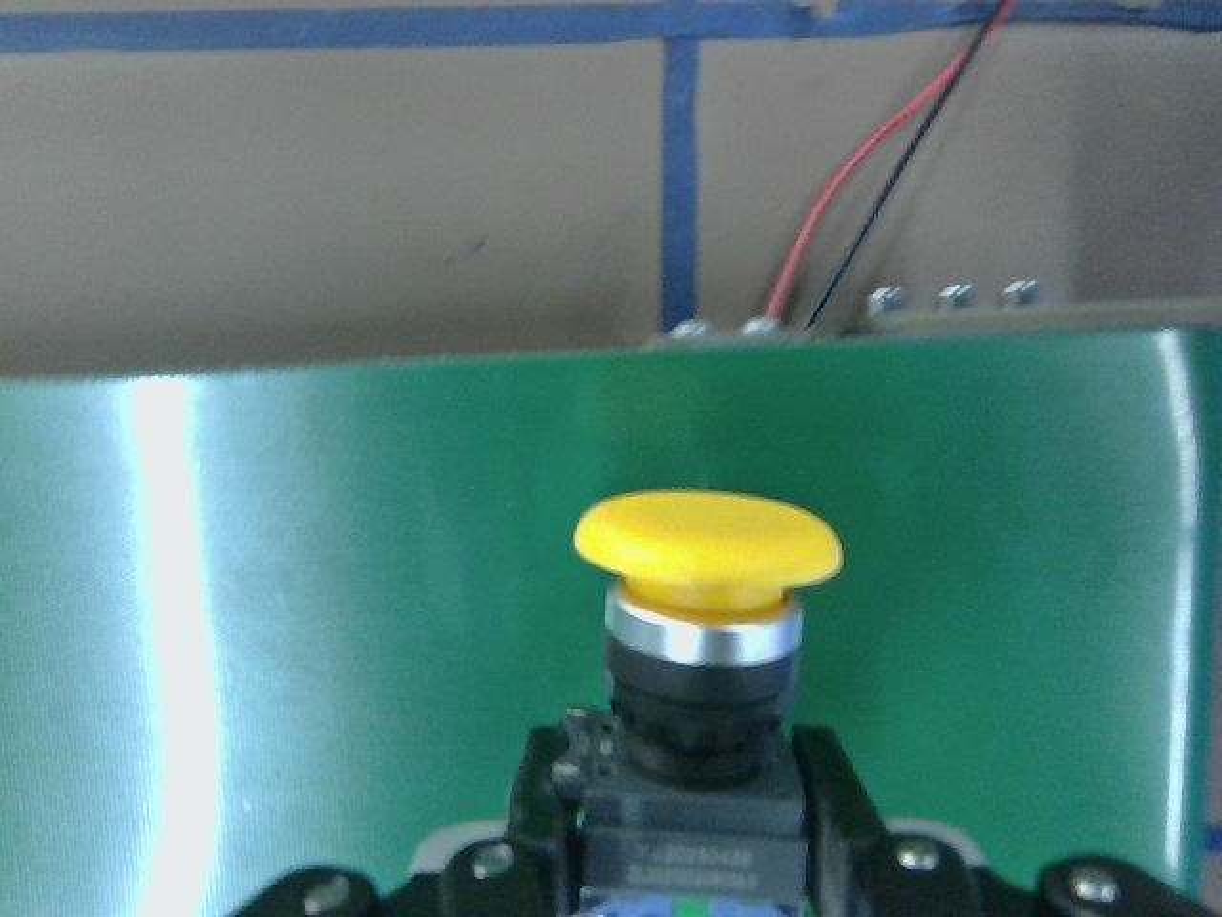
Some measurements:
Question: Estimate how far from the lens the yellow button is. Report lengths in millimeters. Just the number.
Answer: 133

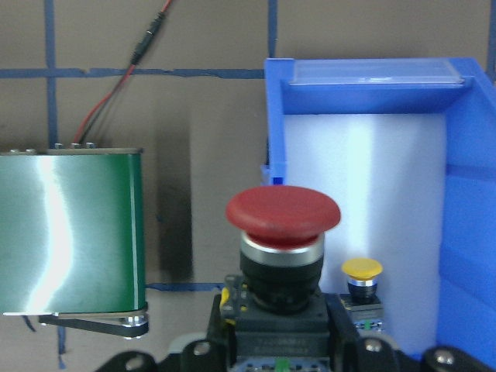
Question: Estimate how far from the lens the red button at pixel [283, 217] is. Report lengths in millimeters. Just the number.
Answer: 124

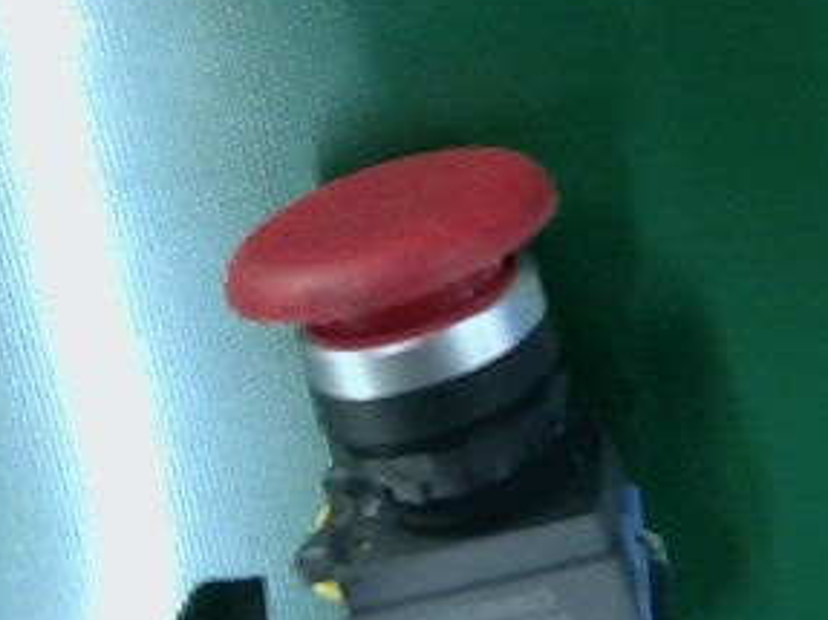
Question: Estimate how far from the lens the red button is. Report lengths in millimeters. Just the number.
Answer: 145

